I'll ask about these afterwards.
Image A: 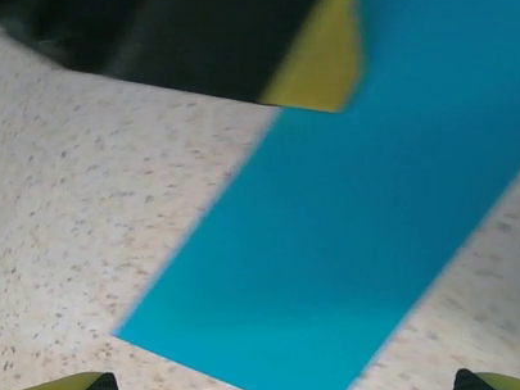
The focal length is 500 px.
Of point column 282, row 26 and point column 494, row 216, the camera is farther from point column 494, row 216.
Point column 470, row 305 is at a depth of 182 millimeters.
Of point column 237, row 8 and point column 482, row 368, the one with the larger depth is point column 482, row 368.
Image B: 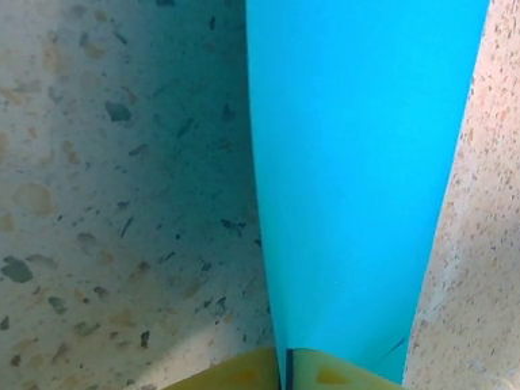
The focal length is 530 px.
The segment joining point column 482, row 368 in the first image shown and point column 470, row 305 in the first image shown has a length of 23 millimeters.
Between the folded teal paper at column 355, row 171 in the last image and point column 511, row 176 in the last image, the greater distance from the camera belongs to point column 511, row 176 in the last image.
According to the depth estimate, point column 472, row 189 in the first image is 177 millimeters from the camera.
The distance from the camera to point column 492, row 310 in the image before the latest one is 178 millimeters.
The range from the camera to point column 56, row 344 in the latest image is 84 millimeters.
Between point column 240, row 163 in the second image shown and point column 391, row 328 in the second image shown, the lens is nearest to point column 240, row 163 in the second image shown.
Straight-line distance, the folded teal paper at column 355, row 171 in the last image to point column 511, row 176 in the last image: 121 millimeters.
